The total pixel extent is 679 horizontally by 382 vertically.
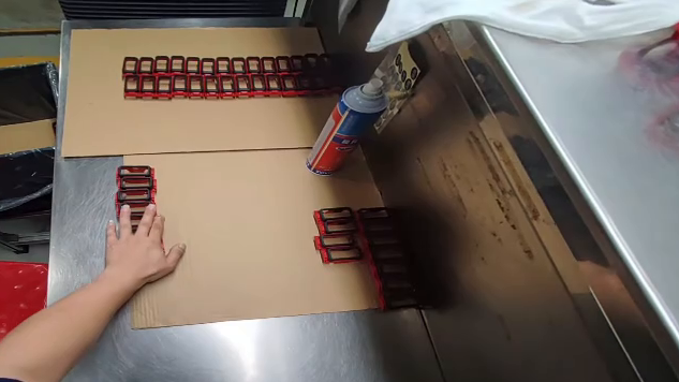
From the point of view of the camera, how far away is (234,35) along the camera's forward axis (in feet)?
2.662

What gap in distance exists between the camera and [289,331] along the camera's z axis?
0.470 meters

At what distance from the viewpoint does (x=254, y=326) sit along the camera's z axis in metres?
0.457

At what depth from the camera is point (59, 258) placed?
42.2 centimetres

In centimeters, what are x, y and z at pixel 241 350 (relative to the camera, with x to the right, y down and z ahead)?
(-12.6, 30.0, 42.8)

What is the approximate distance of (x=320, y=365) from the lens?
45.5 cm

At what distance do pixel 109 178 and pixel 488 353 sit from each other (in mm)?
653

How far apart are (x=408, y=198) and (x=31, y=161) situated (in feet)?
2.557

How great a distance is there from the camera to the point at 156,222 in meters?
0.476

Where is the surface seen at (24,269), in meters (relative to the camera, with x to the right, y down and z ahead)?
(-0.804, 0.239, 0.661)

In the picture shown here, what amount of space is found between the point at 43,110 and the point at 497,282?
1.151 meters

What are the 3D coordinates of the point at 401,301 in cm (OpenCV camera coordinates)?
(9.9, 22.6, 55.3)

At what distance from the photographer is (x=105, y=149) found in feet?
1.837

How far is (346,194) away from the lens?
662 millimetres

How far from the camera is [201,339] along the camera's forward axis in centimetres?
41.9
